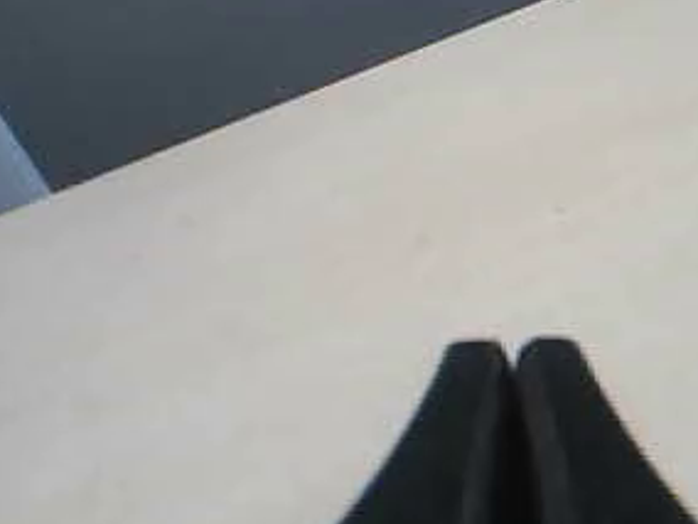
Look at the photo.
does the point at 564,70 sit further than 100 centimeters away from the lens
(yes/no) No
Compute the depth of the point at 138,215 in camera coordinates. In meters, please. 0.692
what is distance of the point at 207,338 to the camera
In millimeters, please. 555
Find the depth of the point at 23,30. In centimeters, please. 106.5
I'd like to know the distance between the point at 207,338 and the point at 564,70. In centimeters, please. 22.7
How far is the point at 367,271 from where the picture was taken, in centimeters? 54.3
